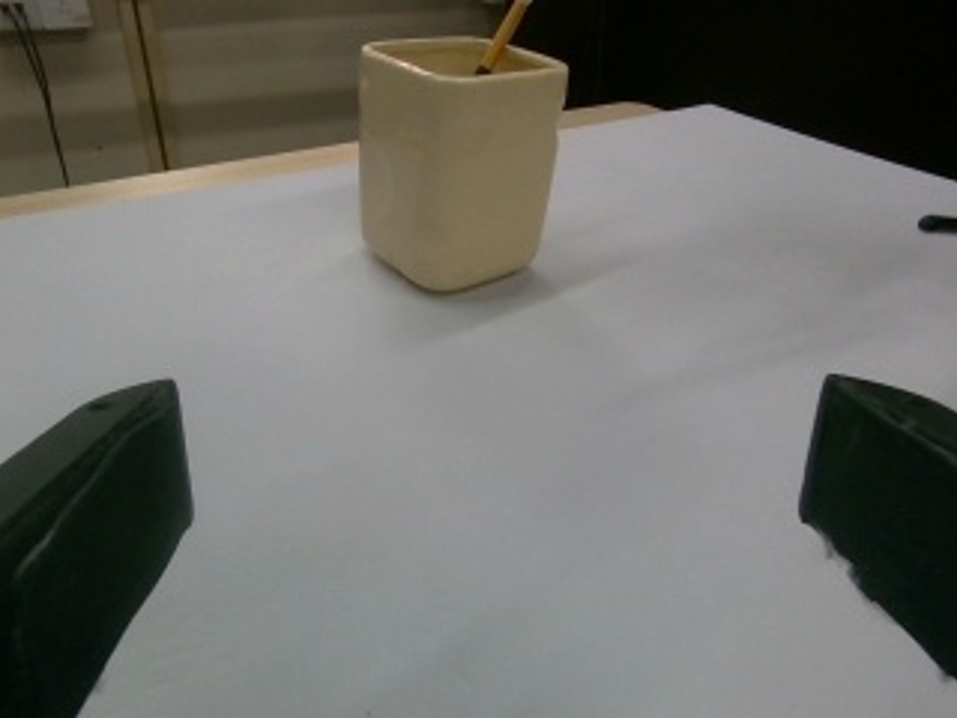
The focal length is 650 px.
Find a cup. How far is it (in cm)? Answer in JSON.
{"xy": [459, 127], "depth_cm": 28.4}
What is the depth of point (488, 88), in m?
0.281
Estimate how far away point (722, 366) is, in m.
0.307
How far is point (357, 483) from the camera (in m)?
0.235
